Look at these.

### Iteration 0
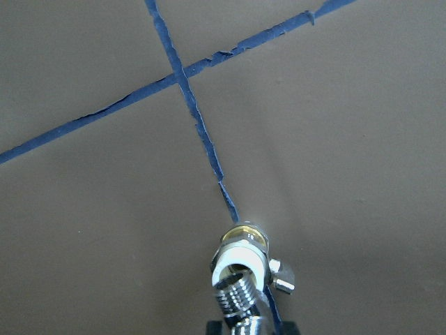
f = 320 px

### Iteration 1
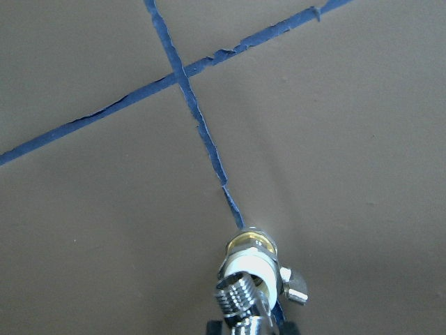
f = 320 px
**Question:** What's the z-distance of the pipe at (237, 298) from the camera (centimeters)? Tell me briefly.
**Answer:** Roughly 16.5 centimeters from the viewpoint.

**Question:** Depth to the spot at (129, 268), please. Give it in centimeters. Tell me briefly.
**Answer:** Maybe 30.5 centimeters.

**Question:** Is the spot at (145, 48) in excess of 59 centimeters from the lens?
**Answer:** No.

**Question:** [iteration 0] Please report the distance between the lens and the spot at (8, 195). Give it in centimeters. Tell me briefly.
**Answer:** It's roughly 33.8 centimeters from the lens.

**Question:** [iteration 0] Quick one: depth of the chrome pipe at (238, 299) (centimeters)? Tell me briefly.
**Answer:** The camera is 16.9 centimeters from the chrome pipe at (238, 299).

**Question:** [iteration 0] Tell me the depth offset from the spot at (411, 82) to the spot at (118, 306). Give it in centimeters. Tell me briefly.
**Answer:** 5.5 centimeters behind.

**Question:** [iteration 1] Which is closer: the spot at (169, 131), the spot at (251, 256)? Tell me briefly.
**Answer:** The spot at (251, 256) is closest.

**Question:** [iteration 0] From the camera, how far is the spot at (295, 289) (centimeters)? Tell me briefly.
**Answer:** Estimated at 29.6 centimeters.

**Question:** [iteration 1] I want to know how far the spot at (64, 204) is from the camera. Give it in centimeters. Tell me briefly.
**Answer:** The camera is 31.1 centimeters from the spot at (64, 204).

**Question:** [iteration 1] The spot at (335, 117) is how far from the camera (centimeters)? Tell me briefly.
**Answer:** That's 27.2 centimeters.

